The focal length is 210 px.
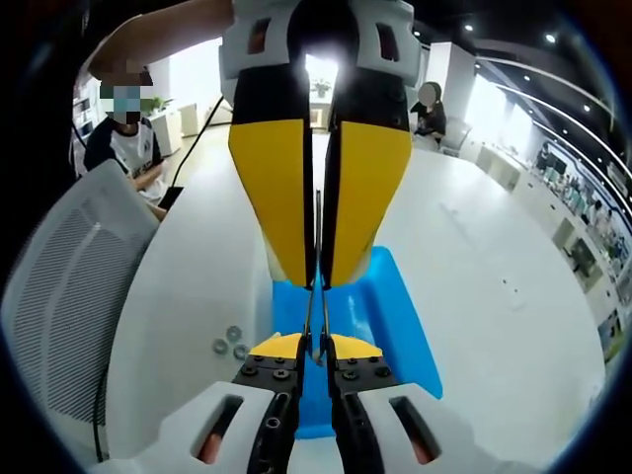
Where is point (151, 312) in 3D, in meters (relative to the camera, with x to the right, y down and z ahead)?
(-0.197, 0.084, 0.178)

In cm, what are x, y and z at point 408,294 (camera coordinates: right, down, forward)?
(8.1, 4.8, 17.1)

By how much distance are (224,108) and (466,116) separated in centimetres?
468.6

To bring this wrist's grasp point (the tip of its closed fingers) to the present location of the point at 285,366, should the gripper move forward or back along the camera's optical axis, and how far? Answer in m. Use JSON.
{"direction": "back", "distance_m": 0.053}

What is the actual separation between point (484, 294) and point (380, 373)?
0.287 m

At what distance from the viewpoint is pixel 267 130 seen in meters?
0.048

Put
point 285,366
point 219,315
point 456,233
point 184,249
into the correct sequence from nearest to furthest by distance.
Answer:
1. point 285,366
2. point 219,315
3. point 184,249
4. point 456,233

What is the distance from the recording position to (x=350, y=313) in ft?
0.693

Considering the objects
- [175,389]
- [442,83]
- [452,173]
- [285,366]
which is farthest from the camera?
[442,83]

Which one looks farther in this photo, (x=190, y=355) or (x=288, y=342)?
(x=190, y=355)

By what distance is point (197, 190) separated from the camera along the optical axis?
1.230 ft

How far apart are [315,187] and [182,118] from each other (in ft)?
13.145

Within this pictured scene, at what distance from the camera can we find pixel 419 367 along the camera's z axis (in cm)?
13.6

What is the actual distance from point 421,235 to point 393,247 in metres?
0.070

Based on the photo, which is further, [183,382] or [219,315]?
[219,315]

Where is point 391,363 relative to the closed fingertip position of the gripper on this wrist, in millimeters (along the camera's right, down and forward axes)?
(66, 56, 42)

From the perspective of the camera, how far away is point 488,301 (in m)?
0.228

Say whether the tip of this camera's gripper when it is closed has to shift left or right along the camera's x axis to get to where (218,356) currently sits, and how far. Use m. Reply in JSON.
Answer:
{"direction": "left", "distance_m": 0.100}

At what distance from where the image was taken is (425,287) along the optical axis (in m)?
0.245

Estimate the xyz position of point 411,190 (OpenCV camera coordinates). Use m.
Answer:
(0.217, -0.120, 0.445)

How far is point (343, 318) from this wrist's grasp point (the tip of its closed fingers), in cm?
8.6

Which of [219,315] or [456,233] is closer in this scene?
[219,315]

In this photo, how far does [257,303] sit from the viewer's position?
0.212 m

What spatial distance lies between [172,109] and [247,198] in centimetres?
392.1

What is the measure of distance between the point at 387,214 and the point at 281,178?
13.21 inches

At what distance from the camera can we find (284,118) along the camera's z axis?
0.158 ft

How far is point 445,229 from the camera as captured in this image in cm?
34.6
